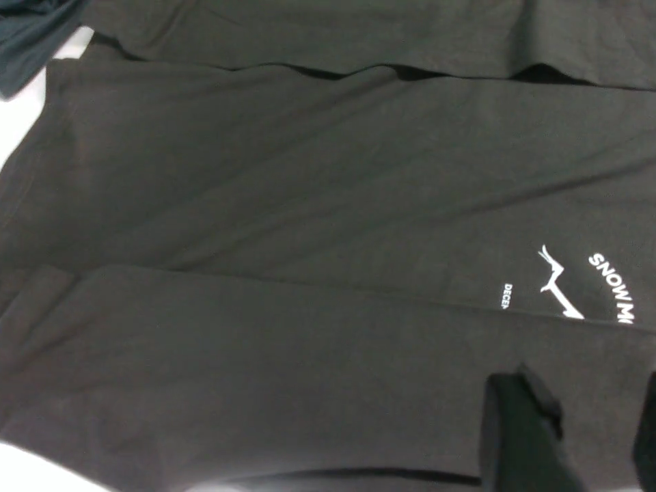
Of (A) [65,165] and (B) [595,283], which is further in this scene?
(A) [65,165]

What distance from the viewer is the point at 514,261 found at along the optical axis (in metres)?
0.397

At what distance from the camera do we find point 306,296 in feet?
1.329

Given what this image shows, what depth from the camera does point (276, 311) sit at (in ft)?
1.325

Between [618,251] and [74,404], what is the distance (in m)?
0.358

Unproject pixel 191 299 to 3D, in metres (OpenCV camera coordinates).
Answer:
(-0.091, 0.036, 0.417)

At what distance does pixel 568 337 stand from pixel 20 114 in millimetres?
451

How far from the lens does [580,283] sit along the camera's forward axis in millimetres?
383

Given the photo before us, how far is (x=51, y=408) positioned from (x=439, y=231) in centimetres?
27.6

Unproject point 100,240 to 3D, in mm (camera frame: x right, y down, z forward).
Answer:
(-164, -4, 450)

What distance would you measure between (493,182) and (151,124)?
10.41 inches

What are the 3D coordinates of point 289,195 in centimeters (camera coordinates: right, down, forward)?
(-2.8, -3.6, 44.4)

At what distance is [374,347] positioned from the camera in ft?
1.256

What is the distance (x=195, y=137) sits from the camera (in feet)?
1.569

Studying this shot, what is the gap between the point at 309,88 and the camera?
0.481 meters

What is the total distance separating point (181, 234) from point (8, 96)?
8.55 inches

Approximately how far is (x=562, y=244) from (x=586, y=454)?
131 mm

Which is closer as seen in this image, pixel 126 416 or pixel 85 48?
pixel 126 416

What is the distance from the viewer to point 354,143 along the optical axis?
457mm

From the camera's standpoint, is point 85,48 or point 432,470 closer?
point 432,470

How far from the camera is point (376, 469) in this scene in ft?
1.151
